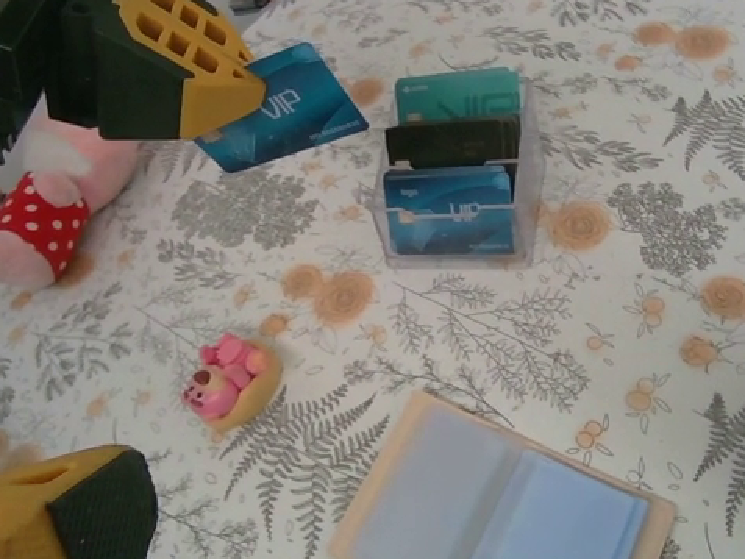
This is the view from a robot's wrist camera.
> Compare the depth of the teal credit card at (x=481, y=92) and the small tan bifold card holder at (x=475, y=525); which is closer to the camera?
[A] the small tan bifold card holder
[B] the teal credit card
[A] the small tan bifold card holder
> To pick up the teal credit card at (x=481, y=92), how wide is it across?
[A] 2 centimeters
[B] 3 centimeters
[B] 3 centimeters
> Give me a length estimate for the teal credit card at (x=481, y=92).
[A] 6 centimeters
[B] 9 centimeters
[B] 9 centimeters
